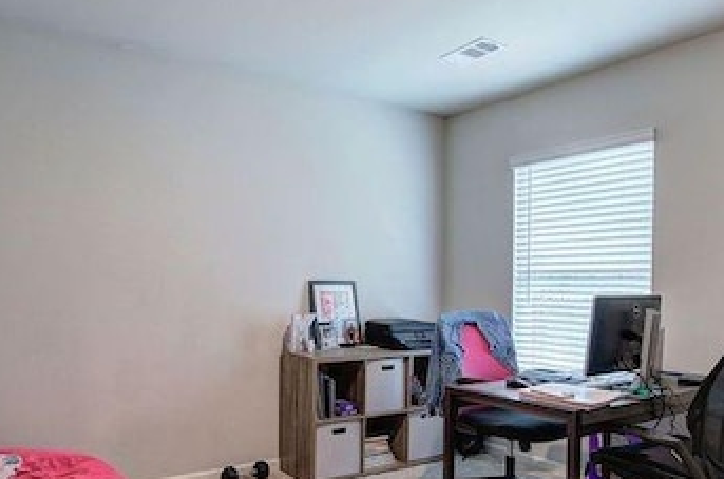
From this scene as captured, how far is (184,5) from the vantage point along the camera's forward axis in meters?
2.84

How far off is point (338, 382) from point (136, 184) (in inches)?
71.1

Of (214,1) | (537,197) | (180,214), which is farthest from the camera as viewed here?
(537,197)

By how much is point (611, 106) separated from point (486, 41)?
93 centimetres

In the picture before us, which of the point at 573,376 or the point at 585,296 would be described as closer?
the point at 573,376

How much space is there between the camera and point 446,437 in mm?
2690

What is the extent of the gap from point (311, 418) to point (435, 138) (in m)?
2.50

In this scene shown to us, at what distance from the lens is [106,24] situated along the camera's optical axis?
2982 millimetres

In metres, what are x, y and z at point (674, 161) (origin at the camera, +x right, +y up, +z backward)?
(1.67, 0.40, -3.42)

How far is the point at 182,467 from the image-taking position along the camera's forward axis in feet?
10.7

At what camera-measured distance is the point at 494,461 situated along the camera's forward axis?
403cm

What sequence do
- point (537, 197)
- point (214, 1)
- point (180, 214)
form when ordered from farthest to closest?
1. point (537, 197)
2. point (180, 214)
3. point (214, 1)

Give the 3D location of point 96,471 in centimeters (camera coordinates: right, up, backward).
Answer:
(-123, -107, -247)

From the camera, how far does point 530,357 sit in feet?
13.5

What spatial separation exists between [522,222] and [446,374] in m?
1.53

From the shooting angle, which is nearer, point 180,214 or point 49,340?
point 49,340

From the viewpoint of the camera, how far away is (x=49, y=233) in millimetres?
2942

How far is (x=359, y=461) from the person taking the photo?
3590mm

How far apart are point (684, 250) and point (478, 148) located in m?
1.68

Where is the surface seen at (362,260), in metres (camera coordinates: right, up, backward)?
(-0.02, -0.17, -4.29)

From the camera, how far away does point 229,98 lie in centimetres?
366

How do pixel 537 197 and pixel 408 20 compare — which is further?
pixel 537 197

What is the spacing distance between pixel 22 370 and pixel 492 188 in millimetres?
3327
